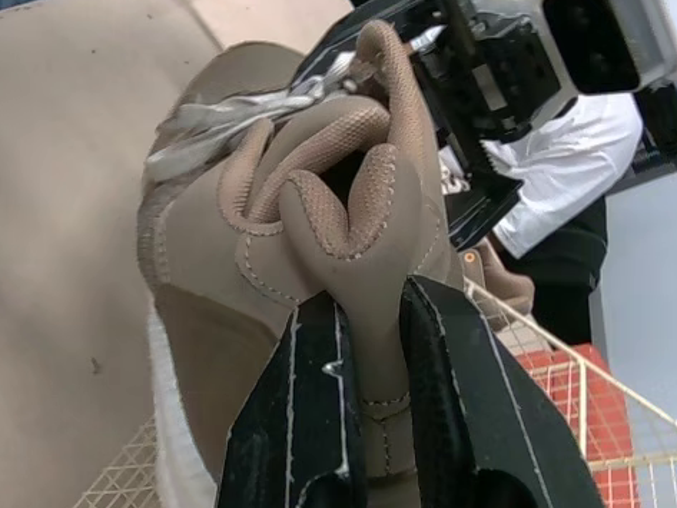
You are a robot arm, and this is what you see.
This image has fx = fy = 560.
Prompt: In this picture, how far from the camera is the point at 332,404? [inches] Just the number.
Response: 2.6

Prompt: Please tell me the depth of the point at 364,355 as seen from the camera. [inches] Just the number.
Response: 3.5

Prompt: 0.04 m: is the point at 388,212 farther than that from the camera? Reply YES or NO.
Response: YES

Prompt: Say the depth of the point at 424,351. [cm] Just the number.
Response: 7.7

